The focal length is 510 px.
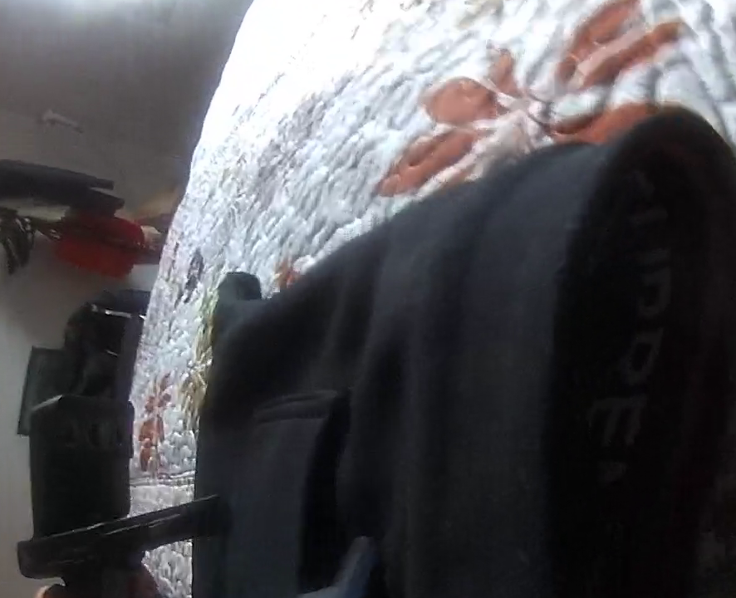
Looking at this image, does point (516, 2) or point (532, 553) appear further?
point (516, 2)

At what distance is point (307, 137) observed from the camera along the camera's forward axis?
0.418m

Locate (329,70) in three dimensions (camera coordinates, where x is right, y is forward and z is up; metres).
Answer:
(-0.047, 0.458, 0.221)

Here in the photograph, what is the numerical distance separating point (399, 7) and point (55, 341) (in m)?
2.534

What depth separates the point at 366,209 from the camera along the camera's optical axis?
0.269 metres

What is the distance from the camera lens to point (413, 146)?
244 millimetres

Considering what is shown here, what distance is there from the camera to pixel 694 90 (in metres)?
0.117

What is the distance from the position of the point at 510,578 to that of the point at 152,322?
99.0 cm

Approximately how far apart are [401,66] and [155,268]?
2570 mm

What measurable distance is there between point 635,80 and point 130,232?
2630 millimetres

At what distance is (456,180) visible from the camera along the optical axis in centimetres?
20.3

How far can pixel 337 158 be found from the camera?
331 millimetres

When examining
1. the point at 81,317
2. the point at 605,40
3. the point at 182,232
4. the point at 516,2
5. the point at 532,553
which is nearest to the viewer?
the point at 532,553

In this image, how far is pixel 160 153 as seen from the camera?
3033mm

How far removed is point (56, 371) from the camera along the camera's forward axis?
2.130m

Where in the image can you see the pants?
(528, 390)

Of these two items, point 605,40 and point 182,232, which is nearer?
point 605,40

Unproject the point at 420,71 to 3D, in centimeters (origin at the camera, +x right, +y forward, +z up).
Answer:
(2.3, 27.0, 13.0)
